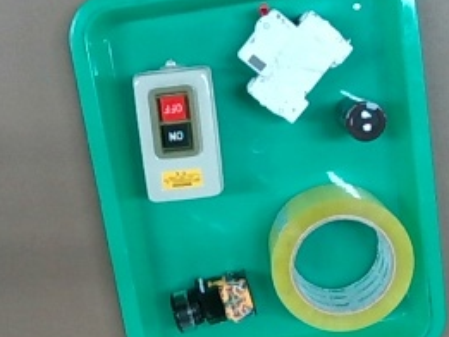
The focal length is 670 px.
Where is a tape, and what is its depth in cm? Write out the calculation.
Pixel: (355, 306)
Opposite edges: (331, 184), (352, 328)
Apparent size = sqrt((352 - 331)**2 + (328 - 184)**2) = 146 px
Real size ~ 11.5 cm
Depth = focal length * real size / apparent size = 670 * 11.5 / 146 = 52.8 cm
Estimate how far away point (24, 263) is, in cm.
56.7
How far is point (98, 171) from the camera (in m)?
0.522
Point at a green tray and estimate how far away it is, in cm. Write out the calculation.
Pixel: (195, 19)
Opposite edges: (100, 198), (430, 147)
Apparent size = sqrt((430 - 100)**2 + (198 - 147)**2) = 334 px
Real size ~ 26.0 cm
Depth = focal length * real size / apparent size = 670 * 26.0 / 334 = 52.2 cm
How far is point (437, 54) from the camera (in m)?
0.528
